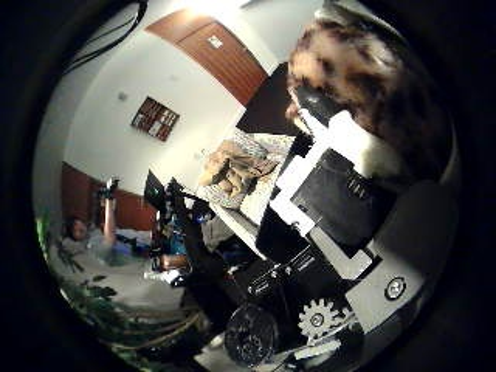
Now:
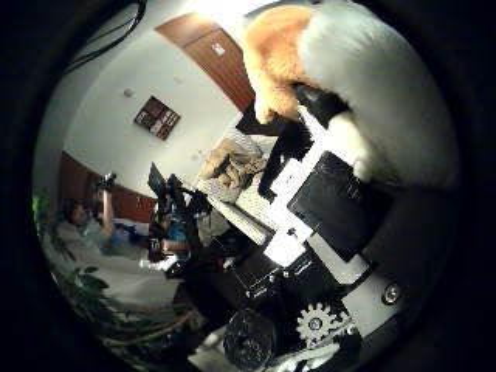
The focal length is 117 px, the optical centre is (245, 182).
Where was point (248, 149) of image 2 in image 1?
[251, 150]
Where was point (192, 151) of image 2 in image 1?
[193, 150]
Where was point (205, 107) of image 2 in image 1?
[205, 104]
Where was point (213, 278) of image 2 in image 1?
[219, 282]
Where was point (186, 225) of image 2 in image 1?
[186, 237]
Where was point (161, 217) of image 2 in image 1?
[163, 225]
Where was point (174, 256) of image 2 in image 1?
[176, 270]
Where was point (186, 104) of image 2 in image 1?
[185, 102]
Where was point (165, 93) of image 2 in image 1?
[161, 93]
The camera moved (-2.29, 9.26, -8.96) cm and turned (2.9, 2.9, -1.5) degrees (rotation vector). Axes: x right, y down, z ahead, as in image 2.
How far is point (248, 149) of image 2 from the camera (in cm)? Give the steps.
Same point in image 1: (251, 150)
Lens distortion: small
With the camera's turn undone = (251, 150) rotated by (-2.9, -2.9, 1.5) degrees = (246, 156)
Disparity in y = 156 - 149 = 7 px, too small to triangulate
Depth by eye ≈ 105.4 cm
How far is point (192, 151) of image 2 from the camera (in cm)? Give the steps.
Same point in image 1: (193, 150)
Lens distortion: small
With the camera's turn undone = (193, 150) rotated by (-2.9, -2.9, 1.5) degrees = (187, 154)
Disparity in x = 187 - 192 = -5 px, too small to triangulate
Depth by eye ≈ 214.0 cm
